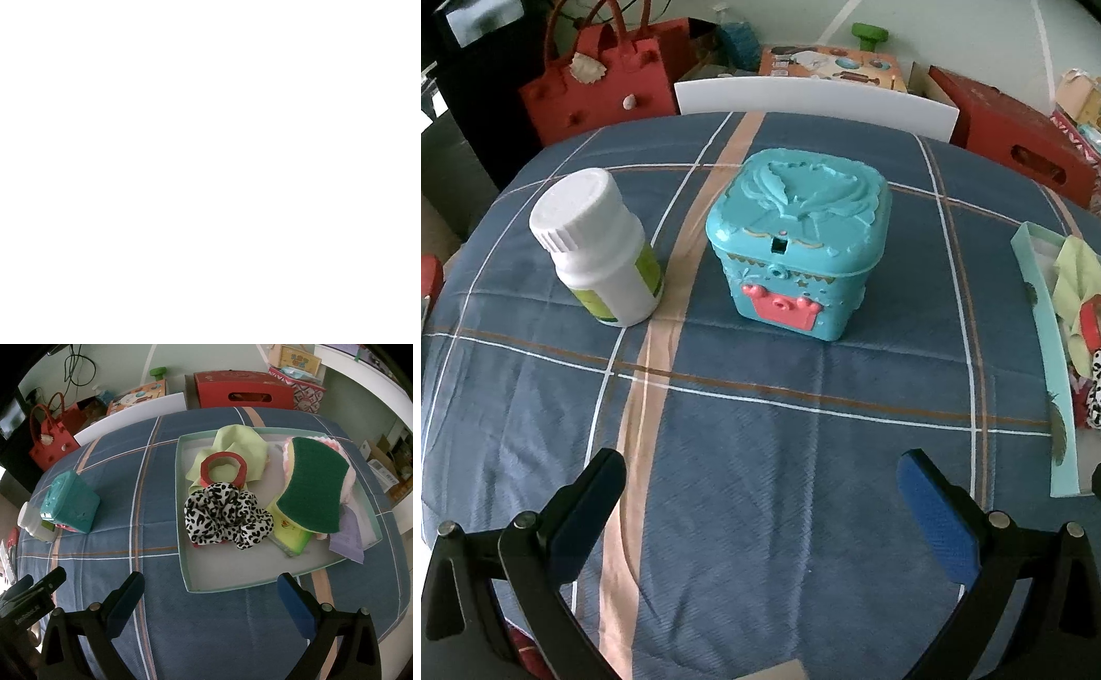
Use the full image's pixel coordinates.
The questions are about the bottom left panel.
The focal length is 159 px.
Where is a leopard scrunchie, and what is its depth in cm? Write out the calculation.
Location: (227, 516)
Edges: (227, 540), (231, 482)
Span in pixels = sqrt((231 - 227)^2 + (540 - 482)^2) = 58 px
Actual span ≈ 5.8 cm
Depth = focal length * actual span / span in pixels = 159 * 5.8 / 58 = 15.9 cm
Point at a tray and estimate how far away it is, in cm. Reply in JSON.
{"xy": [179, 509], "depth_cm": 18.0}
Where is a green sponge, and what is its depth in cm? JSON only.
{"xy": [316, 483], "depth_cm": 12.5}
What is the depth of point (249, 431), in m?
0.216
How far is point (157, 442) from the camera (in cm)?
27.1
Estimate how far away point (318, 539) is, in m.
0.170
